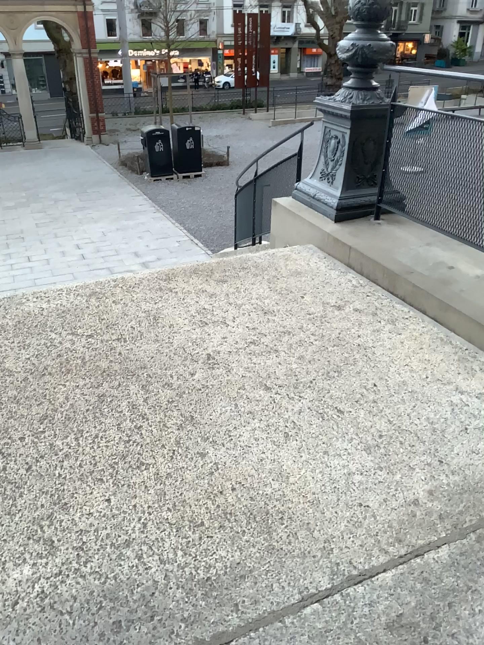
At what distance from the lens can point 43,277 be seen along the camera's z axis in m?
3.81

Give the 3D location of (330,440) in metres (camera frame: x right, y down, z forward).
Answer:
(0.35, 0.49, 2.07)

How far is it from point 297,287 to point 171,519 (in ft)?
6.12

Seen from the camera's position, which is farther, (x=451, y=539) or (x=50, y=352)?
(x=50, y=352)

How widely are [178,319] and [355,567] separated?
5.52 feet

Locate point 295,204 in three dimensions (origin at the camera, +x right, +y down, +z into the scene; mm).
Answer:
(423, -874, 4191)

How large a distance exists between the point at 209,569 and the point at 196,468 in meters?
0.42

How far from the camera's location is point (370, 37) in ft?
11.7

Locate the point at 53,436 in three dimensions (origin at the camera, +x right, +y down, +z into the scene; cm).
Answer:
(-74, 47, 209)

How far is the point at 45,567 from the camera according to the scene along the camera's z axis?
159cm

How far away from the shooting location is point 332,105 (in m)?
3.81

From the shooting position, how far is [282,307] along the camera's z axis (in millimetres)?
3062

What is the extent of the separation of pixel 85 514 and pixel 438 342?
1.83 meters

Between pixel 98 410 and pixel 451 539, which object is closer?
pixel 451 539

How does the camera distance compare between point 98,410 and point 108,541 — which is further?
point 98,410

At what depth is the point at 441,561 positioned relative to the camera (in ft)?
5.20

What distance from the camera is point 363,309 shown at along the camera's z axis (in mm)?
3027

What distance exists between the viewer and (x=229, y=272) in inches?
137

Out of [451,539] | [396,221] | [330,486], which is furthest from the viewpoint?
[396,221]

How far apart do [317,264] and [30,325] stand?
6.05ft

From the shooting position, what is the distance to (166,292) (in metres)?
3.24

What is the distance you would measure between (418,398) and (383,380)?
0.60 ft

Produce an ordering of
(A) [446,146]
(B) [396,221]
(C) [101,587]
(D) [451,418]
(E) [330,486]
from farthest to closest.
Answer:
1. (B) [396,221]
2. (A) [446,146]
3. (D) [451,418]
4. (E) [330,486]
5. (C) [101,587]
